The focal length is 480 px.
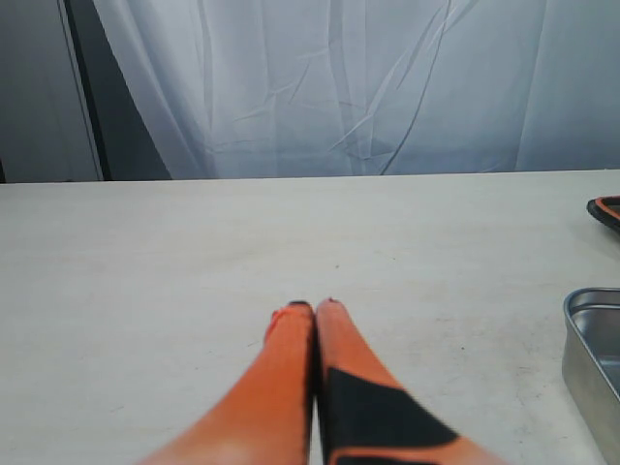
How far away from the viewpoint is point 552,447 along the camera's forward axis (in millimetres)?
313

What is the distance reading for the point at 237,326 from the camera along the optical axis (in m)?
0.415

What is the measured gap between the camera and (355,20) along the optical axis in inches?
27.31

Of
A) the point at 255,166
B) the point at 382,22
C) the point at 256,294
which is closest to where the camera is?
the point at 256,294

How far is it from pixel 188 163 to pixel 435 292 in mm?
517

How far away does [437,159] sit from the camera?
2.605 feet

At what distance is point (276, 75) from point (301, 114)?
0.072 m

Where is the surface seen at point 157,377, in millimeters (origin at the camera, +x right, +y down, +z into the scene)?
(-116, 127, 368)

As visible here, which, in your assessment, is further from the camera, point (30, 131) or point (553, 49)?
point (30, 131)

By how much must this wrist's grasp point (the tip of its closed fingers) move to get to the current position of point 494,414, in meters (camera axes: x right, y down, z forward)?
(0.128, 0.110, 0.216)

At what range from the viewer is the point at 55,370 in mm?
375

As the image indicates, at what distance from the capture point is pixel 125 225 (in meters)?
0.581

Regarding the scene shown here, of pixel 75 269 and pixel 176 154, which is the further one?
pixel 176 154

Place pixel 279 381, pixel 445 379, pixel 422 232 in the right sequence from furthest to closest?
pixel 422 232 > pixel 445 379 > pixel 279 381

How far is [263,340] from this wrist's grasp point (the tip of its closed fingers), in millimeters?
292

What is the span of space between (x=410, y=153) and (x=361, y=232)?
0.919 feet

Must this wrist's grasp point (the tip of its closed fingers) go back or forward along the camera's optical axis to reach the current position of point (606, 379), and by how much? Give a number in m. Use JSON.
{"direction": "forward", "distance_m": 0.161}

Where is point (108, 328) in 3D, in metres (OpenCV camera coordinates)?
(-0.173, 0.102, 0.416)

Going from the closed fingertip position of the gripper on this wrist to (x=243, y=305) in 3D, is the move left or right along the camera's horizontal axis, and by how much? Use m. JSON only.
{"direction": "left", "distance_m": 0.062}

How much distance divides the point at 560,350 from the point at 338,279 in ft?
0.651

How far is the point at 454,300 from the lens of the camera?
17.53 inches

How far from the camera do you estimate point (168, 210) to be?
0.612 meters

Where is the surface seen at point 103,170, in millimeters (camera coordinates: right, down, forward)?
(-363, -73, 848)

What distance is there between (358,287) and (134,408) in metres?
0.221

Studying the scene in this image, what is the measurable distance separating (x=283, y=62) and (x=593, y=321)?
20.78 inches

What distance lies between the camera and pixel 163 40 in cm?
69.8

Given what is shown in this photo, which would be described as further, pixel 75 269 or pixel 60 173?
pixel 60 173
